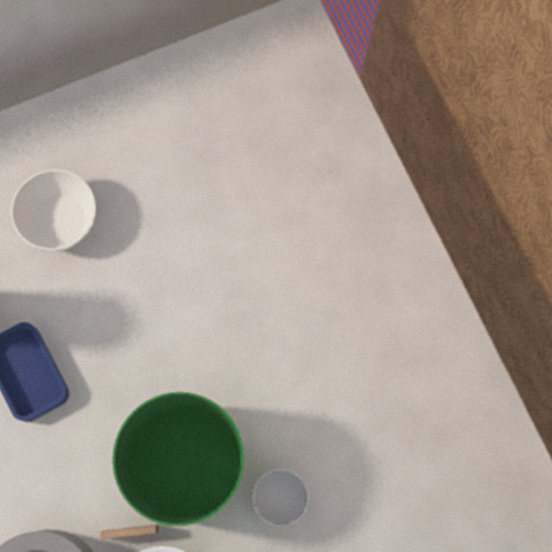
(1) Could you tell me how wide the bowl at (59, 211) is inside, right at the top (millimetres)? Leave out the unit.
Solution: 82
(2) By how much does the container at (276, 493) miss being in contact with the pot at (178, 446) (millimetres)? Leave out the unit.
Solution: 15
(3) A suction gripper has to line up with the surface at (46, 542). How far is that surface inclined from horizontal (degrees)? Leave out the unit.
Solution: 0
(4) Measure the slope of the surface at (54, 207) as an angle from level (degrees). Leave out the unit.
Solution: 0
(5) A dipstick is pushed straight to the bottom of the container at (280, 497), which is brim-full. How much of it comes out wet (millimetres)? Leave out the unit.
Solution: 18
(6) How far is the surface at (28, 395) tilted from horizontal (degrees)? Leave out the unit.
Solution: 0
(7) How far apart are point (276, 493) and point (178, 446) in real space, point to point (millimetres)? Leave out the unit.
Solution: 106
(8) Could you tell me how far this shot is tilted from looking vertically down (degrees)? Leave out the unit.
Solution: 14
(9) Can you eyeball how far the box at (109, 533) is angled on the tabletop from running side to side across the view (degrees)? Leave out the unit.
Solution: 6
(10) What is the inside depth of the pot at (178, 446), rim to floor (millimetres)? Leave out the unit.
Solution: 89
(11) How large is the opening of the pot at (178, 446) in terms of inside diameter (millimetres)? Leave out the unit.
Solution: 112
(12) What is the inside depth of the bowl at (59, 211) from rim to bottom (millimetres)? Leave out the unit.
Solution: 31
